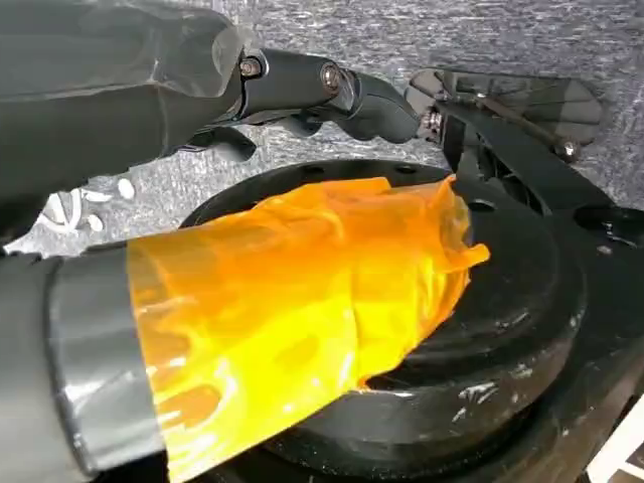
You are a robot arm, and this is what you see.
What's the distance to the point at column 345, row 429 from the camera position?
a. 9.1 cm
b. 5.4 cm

a

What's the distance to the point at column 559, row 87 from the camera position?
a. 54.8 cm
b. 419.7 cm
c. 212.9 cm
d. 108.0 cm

a

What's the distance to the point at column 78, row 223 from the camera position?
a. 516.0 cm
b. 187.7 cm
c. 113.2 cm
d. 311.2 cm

c

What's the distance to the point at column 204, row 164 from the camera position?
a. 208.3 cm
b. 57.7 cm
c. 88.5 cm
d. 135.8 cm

c

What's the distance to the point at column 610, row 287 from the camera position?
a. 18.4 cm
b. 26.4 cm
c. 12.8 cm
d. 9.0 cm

a

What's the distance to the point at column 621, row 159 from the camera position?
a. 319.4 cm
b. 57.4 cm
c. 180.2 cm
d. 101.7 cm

b

